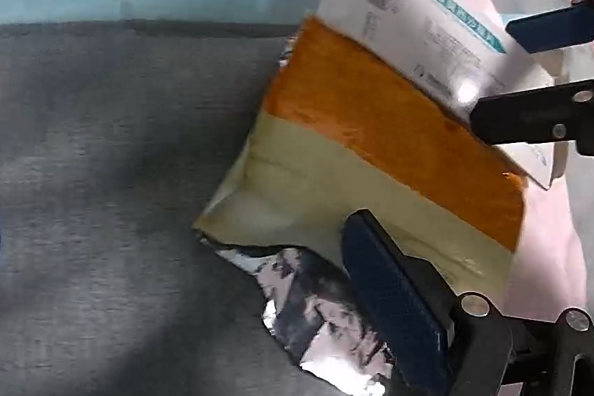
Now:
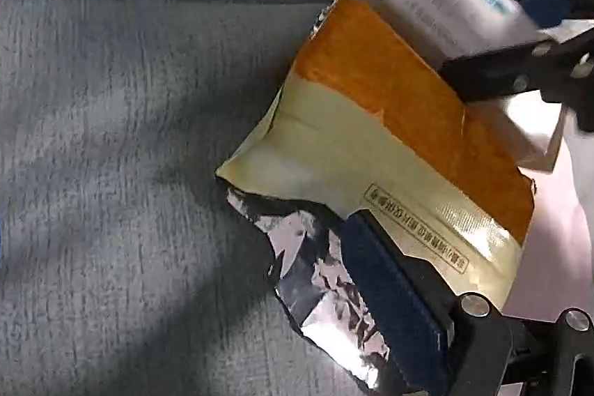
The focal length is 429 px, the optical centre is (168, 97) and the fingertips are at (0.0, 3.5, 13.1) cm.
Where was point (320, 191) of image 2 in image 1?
[302, 234]
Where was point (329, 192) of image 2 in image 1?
[311, 234]
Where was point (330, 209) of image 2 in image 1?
[313, 251]
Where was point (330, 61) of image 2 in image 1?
[301, 92]
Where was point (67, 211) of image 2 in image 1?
[33, 259]
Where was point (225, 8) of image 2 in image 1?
[198, 43]
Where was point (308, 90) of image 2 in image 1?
[280, 129]
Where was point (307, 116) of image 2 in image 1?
[281, 157]
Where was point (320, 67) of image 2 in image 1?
[291, 101]
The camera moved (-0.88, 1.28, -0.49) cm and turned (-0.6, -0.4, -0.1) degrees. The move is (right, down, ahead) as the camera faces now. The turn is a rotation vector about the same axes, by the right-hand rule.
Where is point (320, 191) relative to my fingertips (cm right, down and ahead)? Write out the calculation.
Same point in image 1: (302, 234)
Lens distortion: too large to triangulate
Estimated depth ≈ 11.8 cm
Right of the camera ≈ 4.5 cm
Down from the camera ≈ 2.7 cm
Offset = (right, down, depth) - fingertips = (4.5, 2.7, 11.8) - (0.0, 3.5, 13.1) = (4.5, -0.8, -1.3) cm
Would closing now pinch that exact spot? maybe
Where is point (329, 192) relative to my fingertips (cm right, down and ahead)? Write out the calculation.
Same point in image 1: (311, 234)
Lens distortion: too large to triangulate
Estimated depth ≈ 11.8 cm
Right of the camera ≈ 4.7 cm
Down from the camera ≈ 2.8 cm
Offset = (right, down, depth) - fingertips = (4.7, 2.8, 11.8) - (0.0, 3.5, 13.1) = (4.7, -0.7, -1.3) cm
Would closing now pinch that exact spot? maybe
